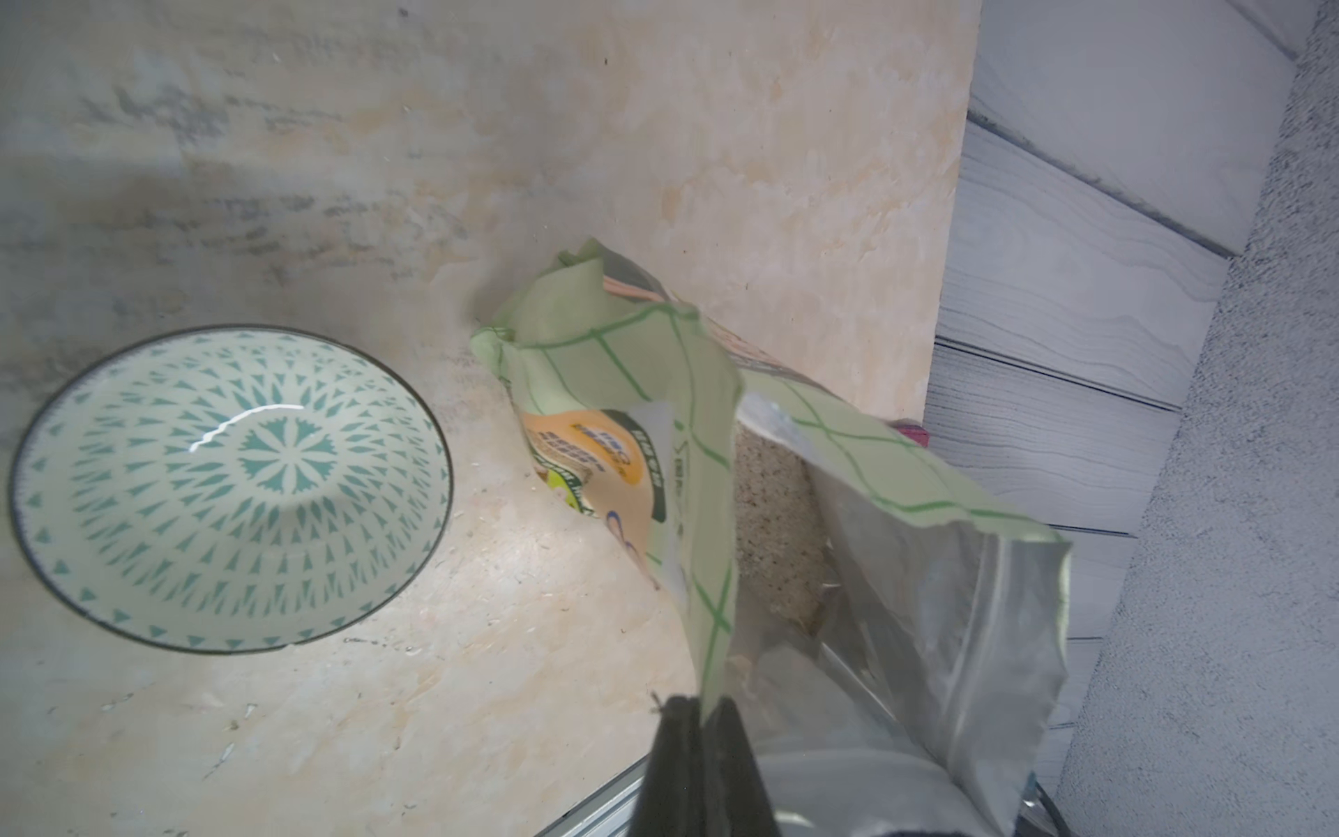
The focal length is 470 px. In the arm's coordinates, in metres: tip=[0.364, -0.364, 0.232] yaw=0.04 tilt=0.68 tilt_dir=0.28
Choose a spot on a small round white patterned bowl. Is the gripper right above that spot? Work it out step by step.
Small round white patterned bowl: pixel (230, 483)
Where the gripper would land: (444, 439)
Gap right in the picture ~ -0.084 m
Gap up in the picture ~ 0.000 m
Picture right, in the arm's axes = (cos(yaw), sin(yaw)) = (cos(0.04), sin(0.04)) = (0.999, 0.040)
Picture up, in the arm's axes = (-sin(yaw), cos(yaw)) = (-0.040, 0.999)
Move = gap right * picture right + gap up * picture up = -0.084 * (0.999, 0.040) + 0.000 * (-0.040, 0.999) = (-0.084, -0.003) m
Goal = tip + move = (0.364, -0.364) + (-0.084, -0.003) = (0.280, -0.367) m
Distance to move = sqrt((-0.084)**2 + (-0.003)**2) = 0.084 m
Lined up (within 0.02 m)? 0.084 >= 0.02, so no
